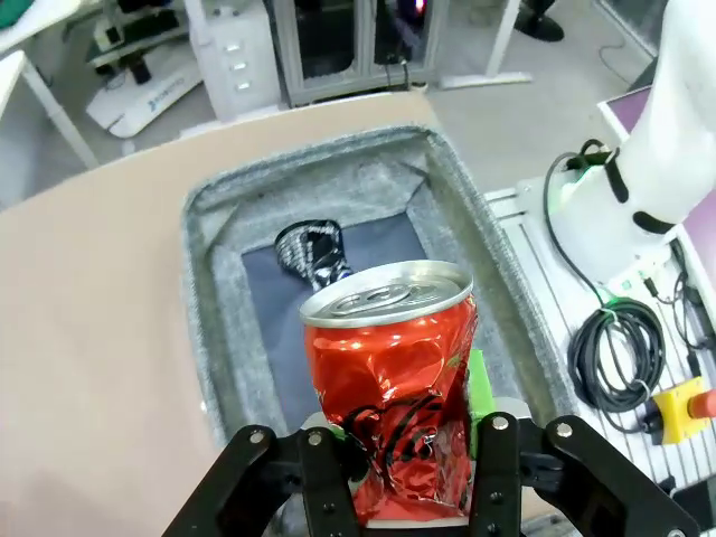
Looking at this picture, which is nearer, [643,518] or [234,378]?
[643,518]

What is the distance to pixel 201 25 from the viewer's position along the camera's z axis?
107.8 cm

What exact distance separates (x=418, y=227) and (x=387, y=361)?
0.867 ft

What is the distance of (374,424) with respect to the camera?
0.11m

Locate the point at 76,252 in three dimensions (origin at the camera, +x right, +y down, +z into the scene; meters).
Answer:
(-0.293, -0.023, 0.352)

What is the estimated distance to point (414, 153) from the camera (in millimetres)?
343

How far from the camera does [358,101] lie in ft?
1.44

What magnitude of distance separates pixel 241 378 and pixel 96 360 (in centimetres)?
14.7

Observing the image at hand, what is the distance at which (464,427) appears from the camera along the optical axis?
110 millimetres

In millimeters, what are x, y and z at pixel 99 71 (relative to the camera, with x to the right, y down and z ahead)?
(-1299, -1021, 1556)

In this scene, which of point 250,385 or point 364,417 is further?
point 250,385

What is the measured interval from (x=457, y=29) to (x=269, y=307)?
5.992ft

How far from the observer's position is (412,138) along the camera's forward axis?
329mm

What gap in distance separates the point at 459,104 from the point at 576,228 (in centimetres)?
120.5

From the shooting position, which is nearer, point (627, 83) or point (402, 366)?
point (402, 366)

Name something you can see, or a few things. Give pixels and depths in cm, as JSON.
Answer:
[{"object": "crushed can", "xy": [394, 392], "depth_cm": 10.7}, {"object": "tabletop", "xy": [91, 337], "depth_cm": 31.9}]

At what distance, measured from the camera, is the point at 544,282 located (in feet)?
1.61

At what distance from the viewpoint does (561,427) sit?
0.09 m
